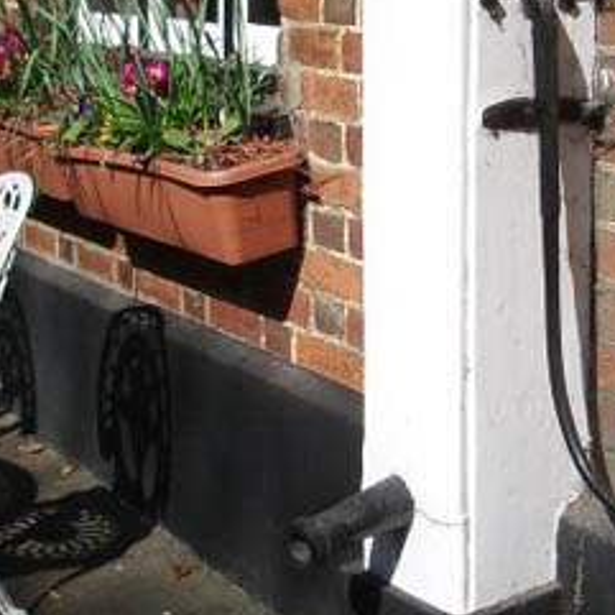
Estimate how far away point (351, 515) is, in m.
2.19
